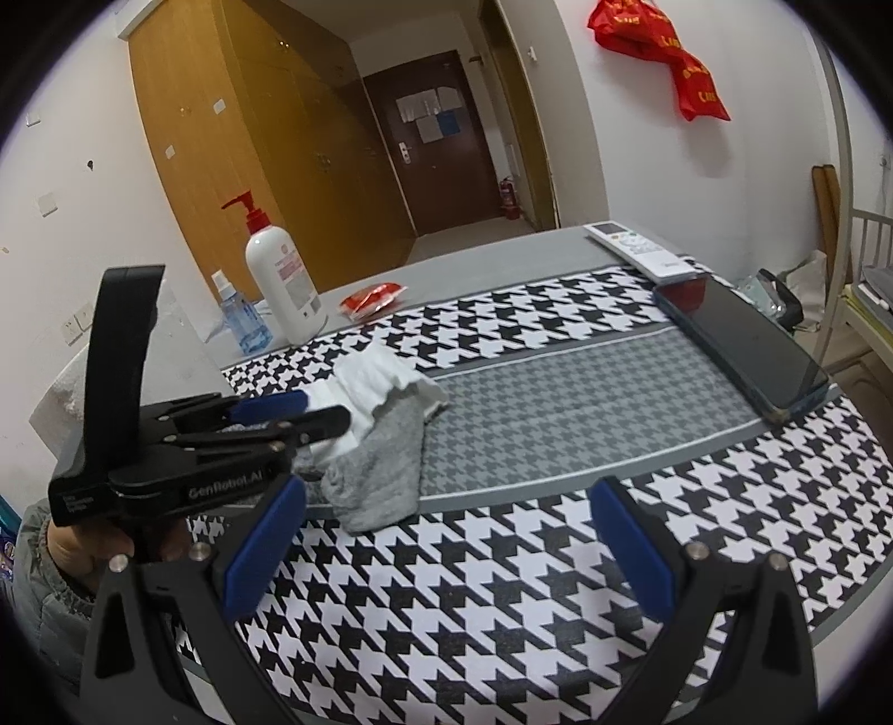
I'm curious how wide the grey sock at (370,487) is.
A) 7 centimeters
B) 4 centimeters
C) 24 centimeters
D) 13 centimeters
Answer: B
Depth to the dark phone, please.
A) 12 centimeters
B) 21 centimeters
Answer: B
